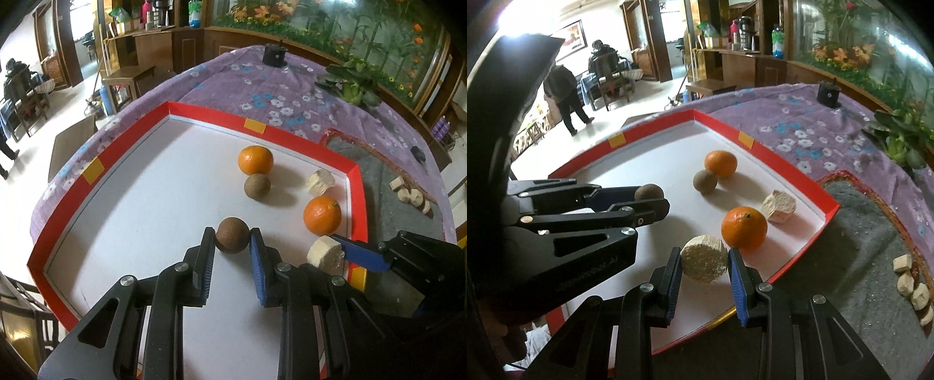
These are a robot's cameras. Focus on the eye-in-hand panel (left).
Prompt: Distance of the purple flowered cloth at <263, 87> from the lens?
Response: around 311 mm

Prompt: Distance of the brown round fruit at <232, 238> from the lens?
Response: around 107 mm

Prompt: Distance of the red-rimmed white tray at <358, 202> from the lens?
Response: around 153 mm

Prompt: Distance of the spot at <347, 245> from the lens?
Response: around 110 mm

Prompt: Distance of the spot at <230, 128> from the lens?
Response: around 211 mm

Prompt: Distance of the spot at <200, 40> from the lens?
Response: around 1009 mm

